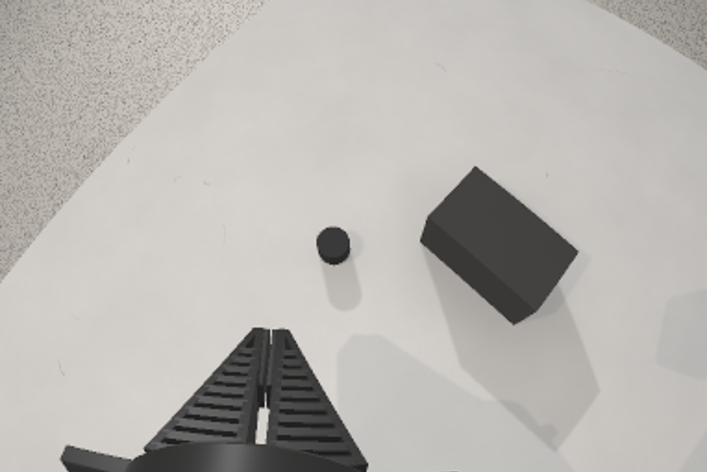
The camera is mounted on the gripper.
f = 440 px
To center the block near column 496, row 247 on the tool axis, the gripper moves 10 centimetres right and 2 centimetres up.
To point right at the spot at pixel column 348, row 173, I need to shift 3 centimetres right and 2 centimetres up.
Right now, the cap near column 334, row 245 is 7 centimetres from the gripper tips.
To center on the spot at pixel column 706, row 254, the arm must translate right.
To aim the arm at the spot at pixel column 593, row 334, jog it 16 centimetres right and 3 centimetres down.
